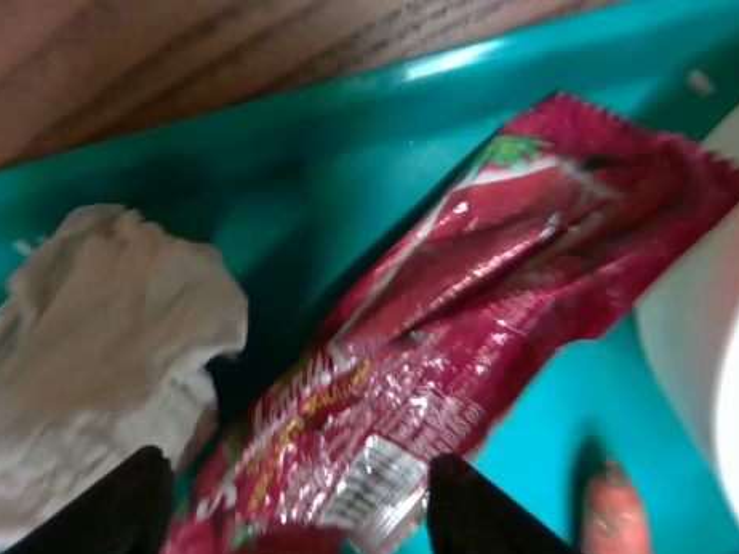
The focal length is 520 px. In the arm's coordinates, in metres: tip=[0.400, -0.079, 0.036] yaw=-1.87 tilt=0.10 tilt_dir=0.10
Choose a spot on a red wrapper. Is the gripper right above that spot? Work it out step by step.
Red wrapper: at (589, 194)
Where the gripper would land: (299, 423)
Error right in the picture ~ 0.051 m
Error up in the picture ~ 0.048 m
Picture right, in the arm's axes = (cos(yaw), sin(yaw)) = (cos(-1.87), sin(-1.87)) = (-0.295, -0.956)
Picture up, in the arm's axes = (-sin(yaw), cos(yaw)) = (0.956, -0.295)
Move = error right * picture right + error up * picture up = 0.051 * (-0.295, -0.956) + 0.048 * (0.956, -0.295) = (0.031, -0.063) m
New position = tip + move = (0.400, -0.079) + (0.031, -0.063) = (0.431, -0.142) m
Distance to move = sqrt(0.031**2 + (-0.063)**2) = 0.070 m
Lined up (within 0.02 m)? 0.070 >= 0.02, so no
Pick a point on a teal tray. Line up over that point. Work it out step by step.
Teal tray: at (290, 178)
Where the gripper would land: (299, 423)
Error right in the picture ~ -0.004 m
Error up in the picture ~ 0.047 m
Picture right, in the arm's axes = (cos(yaw), sin(yaw)) = (cos(-1.87), sin(-1.87)) = (-0.295, -0.956)
Picture up, in the arm's axes = (-sin(yaw), cos(yaw)) = (0.956, -0.295)
Move = error right * picture right + error up * picture up = -0.004 * (-0.295, -0.956) + 0.047 * (0.956, -0.295) = (0.046, -0.010) m
New position = tip + move = (0.400, -0.079) + (0.046, -0.010) = (0.446, -0.089) m
Distance to move = sqrt(0.046**2 + (-0.010)**2) = 0.047 m
Lined up before the move (within 0.02 m)? 0.047 >= 0.02, so no
